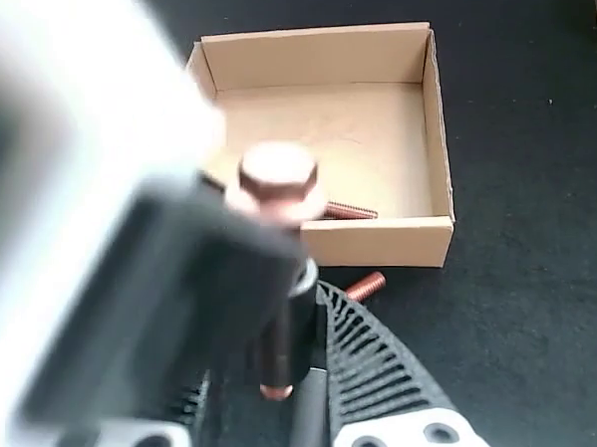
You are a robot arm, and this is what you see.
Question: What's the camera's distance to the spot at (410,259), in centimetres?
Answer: 24 cm

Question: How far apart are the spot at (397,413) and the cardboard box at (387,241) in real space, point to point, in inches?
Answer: 6 in

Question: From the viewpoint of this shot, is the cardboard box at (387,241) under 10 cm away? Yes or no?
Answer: no

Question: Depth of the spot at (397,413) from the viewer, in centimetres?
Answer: 8 cm

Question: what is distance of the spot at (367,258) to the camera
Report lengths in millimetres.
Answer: 245 mm

